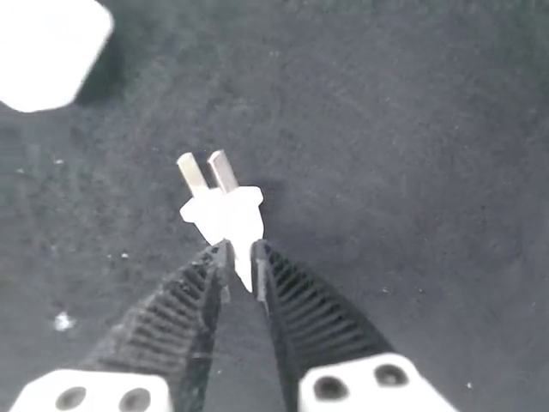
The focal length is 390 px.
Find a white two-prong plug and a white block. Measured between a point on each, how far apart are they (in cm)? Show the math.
White two-prong plug: at (221, 210), depth: about 11.7 cm
White block: at (47, 47), depth: about 8.9 cm
Offset in the image plane: about 5.3 cm
Depth offset = 11.7 - 8.9 = 2.8 cm
Distance = sqrt(offset in the image plane^2 + depth offset^2) = sqrt(5.3^2 + 2.8^2) = 6.0 cm
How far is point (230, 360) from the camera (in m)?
0.143
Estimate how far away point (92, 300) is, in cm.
13.1
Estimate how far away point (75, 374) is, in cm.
7.5
